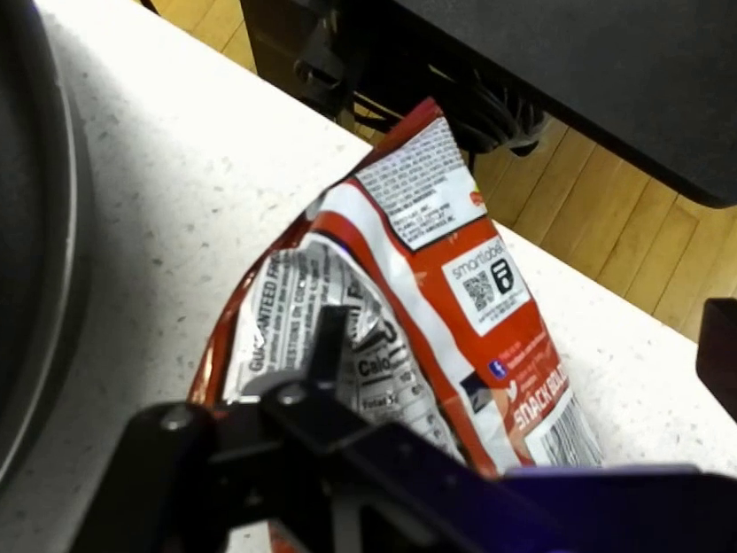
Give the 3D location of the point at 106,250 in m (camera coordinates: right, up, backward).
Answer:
(-0.087, 0.009, -0.220)

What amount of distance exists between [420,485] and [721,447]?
191 mm

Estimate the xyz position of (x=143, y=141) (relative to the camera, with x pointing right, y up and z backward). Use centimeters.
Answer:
(-7.6, 4.6, -22.3)

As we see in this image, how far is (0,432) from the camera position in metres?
0.156

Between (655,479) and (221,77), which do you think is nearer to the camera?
(655,479)

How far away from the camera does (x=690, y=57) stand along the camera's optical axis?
282mm

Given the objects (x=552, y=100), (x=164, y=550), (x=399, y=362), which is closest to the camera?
(x=164, y=550)

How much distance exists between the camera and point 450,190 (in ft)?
0.649

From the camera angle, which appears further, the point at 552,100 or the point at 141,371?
the point at 552,100

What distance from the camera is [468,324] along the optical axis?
0.184 meters

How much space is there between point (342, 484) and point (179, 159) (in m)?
0.159

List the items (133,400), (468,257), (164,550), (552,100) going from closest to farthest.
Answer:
(164,550) → (468,257) → (133,400) → (552,100)

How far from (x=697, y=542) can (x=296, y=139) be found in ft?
0.594

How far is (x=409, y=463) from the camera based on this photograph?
0.290ft

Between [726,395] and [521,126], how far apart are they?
291 millimetres

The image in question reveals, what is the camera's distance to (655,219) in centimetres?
114.3

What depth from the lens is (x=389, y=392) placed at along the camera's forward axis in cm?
16.0

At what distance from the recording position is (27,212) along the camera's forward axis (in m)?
0.213

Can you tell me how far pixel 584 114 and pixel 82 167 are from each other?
202 millimetres

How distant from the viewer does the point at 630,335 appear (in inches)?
9.03

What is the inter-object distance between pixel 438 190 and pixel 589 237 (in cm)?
100.9

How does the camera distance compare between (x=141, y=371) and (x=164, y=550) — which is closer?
(x=164, y=550)

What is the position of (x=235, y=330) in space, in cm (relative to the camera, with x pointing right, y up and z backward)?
(-3.4, -1.4, -16.7)
